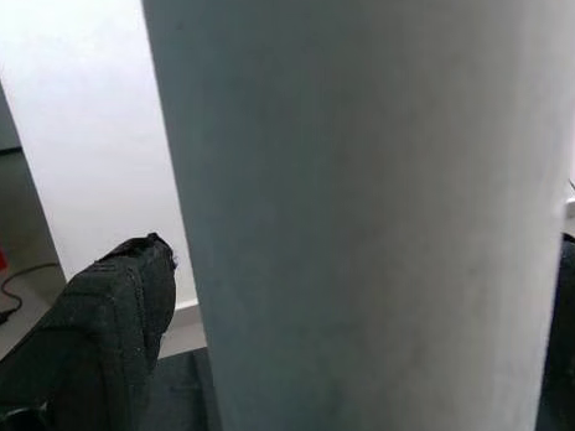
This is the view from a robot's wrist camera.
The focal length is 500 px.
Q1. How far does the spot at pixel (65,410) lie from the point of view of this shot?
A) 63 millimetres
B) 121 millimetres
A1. A) 63 millimetres

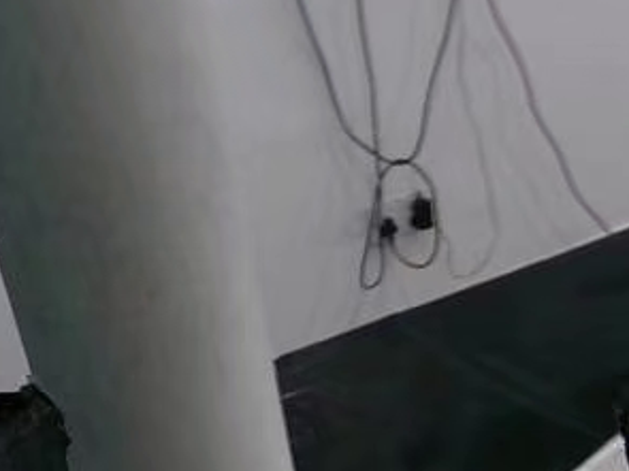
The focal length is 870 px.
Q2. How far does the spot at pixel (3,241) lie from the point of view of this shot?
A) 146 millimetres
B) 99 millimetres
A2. A) 146 millimetres

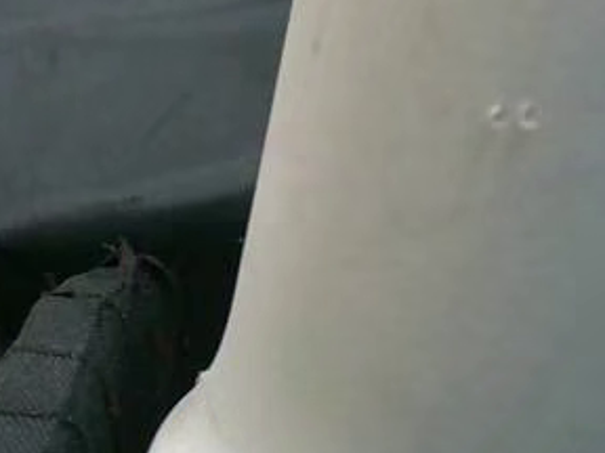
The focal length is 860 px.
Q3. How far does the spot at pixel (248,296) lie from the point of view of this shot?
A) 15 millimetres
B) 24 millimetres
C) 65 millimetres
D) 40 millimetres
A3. C) 65 millimetres

